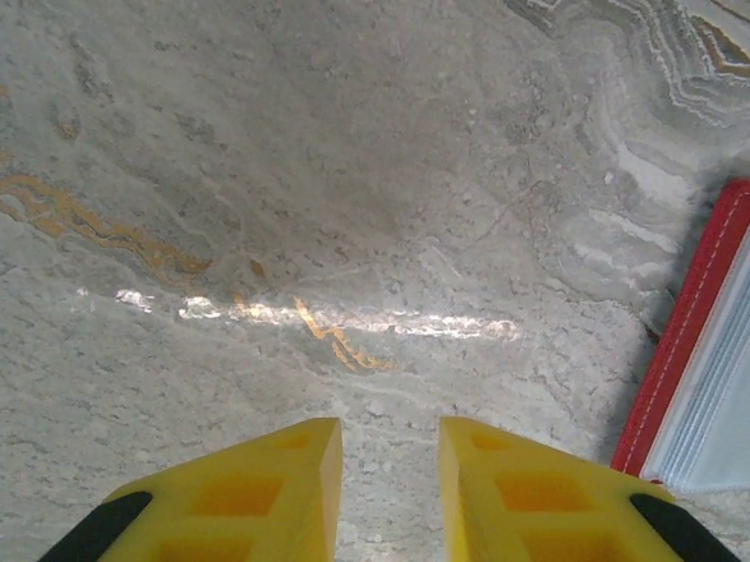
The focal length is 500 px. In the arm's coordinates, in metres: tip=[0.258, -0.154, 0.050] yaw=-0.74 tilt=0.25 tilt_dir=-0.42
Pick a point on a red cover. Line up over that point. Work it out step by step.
Red cover: pixel (744, 197)
Going straight down, the gripper lands at: (355, 340)
Gap right in the image ~ 0.102 m
Gap up in the image ~ 0.034 m
Image right, in the arm's axes = (cos(yaw), sin(yaw)) = (cos(-0.74), sin(-0.74)) = (0.738, -0.674)
Image up, in the arm's axes = (-sin(yaw), cos(yaw)) = (0.674, 0.738)
Move = gap right * image right + gap up * image up = 0.102 * (0.738, -0.674) + 0.034 * (0.674, 0.738) = (0.098, -0.044) m
New position = tip + move = (0.258, -0.154) + (0.098, -0.044) = (0.356, -0.198) m
Distance to move = sqrt(0.098**2 + (-0.044)**2) = 0.107 m
Lined up already (within 0.02 m)? 0.107 >= 0.02, so no
